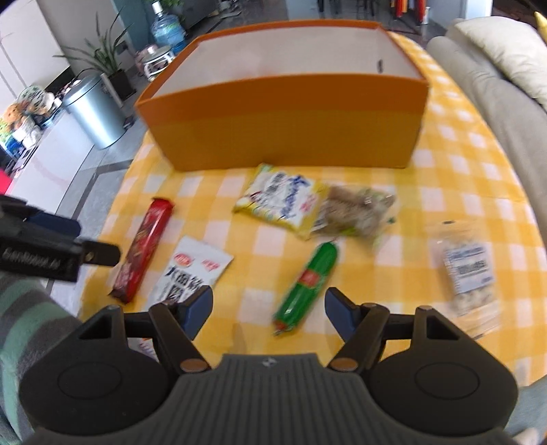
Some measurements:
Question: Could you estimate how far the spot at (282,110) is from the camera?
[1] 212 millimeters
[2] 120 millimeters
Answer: 1

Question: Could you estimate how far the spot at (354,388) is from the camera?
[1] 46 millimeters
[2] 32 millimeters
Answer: 1

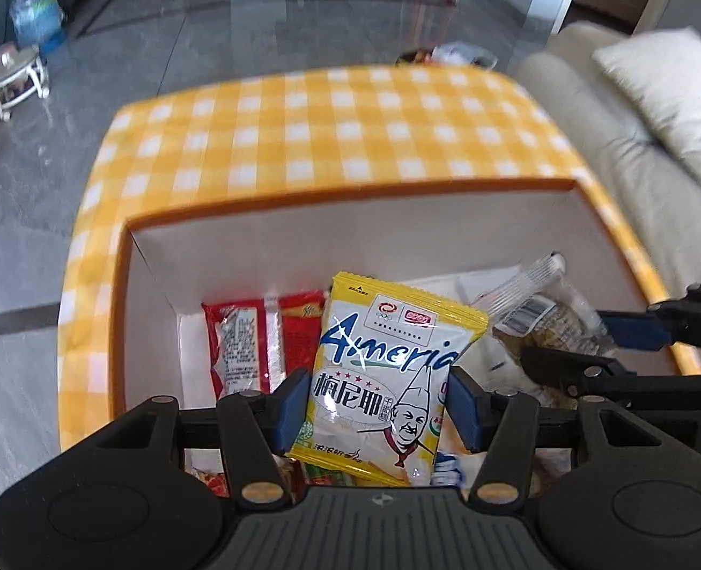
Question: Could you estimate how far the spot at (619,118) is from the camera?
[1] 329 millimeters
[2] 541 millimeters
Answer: 2

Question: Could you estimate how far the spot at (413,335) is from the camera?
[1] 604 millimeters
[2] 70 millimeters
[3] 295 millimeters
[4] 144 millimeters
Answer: 4

